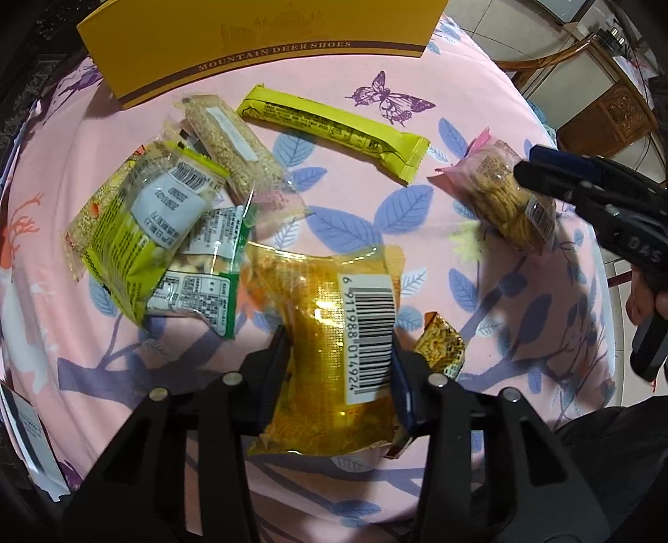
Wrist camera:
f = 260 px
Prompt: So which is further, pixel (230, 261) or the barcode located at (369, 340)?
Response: That's pixel (230, 261).

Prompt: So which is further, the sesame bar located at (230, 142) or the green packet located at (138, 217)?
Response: That's the sesame bar.

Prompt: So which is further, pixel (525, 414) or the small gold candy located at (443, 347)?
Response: That's the small gold candy located at (443, 347).

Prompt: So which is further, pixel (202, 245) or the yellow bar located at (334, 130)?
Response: That's the yellow bar located at (334, 130).

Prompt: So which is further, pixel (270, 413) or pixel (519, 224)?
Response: That's pixel (519, 224).

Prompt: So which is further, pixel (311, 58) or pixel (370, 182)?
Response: That's pixel (311, 58).

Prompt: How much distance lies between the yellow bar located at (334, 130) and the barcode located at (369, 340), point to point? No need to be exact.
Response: Looks like 129 mm.

